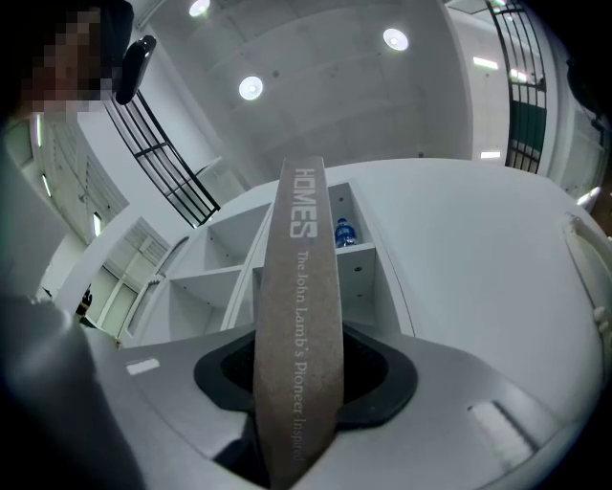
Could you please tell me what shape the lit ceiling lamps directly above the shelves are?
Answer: The ceiling lamps above the shelves are round.
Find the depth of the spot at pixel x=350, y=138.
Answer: 2.98 m.
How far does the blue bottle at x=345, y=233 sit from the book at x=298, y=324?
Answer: 0.39 m.
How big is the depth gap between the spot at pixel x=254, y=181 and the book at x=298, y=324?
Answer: 3.48 m.
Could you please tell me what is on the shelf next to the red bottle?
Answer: The bottle on the shelf is actually blue, not red, and nothing else is plainly visible beside it.
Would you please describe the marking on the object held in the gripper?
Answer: It has pale lettering running along its length, including the word "HOMES" in large capitals.
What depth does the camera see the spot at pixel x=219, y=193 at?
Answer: 3.30 m.
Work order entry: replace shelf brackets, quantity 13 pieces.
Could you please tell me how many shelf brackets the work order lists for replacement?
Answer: The work order lists 13 pieces.
